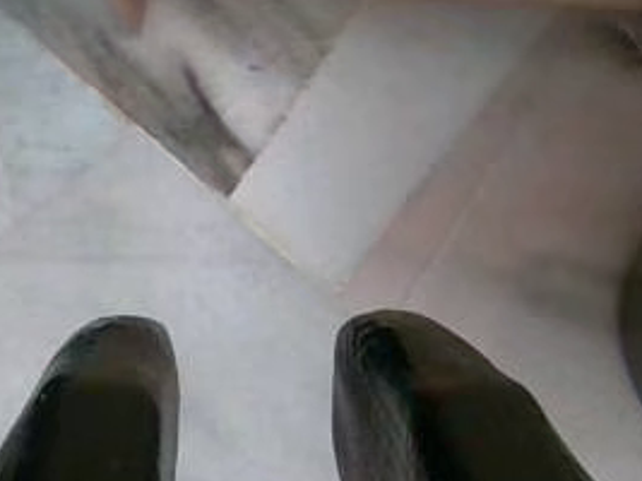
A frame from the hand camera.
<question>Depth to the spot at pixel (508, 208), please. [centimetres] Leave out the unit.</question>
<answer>73.1</answer>
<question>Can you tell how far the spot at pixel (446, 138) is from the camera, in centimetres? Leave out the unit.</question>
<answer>74.2</answer>
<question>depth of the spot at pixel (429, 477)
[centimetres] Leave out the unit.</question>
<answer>7.1</answer>
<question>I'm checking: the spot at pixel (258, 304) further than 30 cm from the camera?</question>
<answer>yes</answer>
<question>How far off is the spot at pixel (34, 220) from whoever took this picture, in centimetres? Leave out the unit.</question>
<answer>72.7</answer>
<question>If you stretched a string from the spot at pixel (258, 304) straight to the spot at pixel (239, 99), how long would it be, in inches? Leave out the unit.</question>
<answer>6.3</answer>
